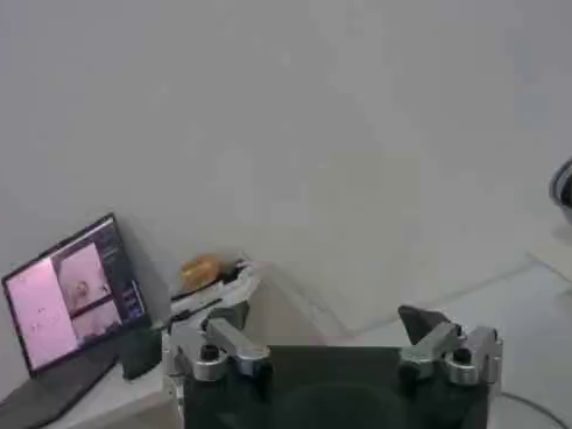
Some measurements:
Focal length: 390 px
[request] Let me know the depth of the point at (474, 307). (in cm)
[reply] approx. 63.5 centimeters
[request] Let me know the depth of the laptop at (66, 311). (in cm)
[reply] approx. 86.6 centimeters
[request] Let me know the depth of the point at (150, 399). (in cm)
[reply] approx. 46.7 centimeters
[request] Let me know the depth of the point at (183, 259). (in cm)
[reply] approx. 82.9 centimeters
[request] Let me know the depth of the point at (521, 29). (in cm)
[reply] approx. 55.8 centimeters
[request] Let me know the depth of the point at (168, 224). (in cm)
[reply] approx. 81.6 centimeters
